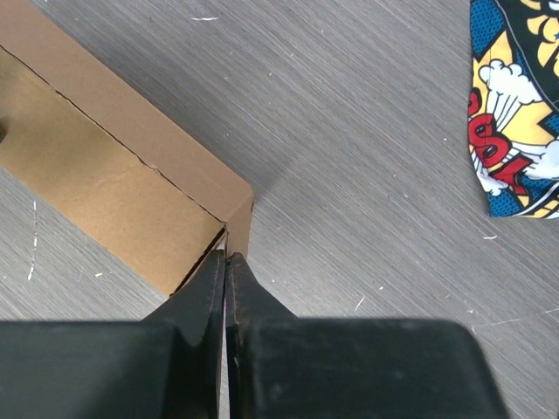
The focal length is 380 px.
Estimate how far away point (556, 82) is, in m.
0.34
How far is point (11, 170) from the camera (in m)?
0.19
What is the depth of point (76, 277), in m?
0.38
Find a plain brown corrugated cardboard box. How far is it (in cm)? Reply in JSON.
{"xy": [95, 150], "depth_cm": 19.0}
